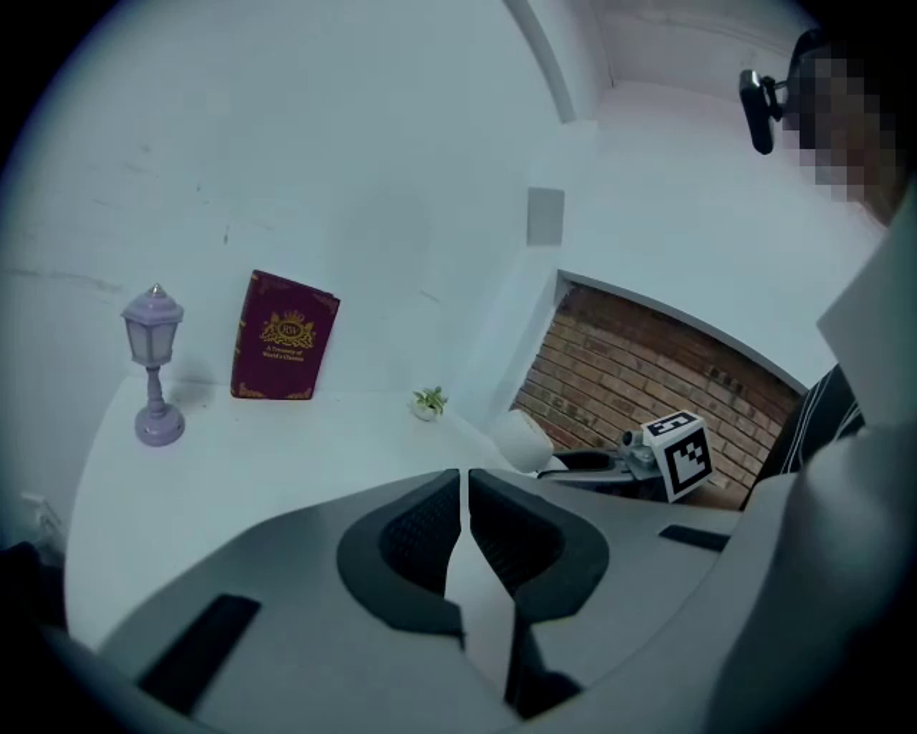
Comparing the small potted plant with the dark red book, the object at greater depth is the small potted plant.
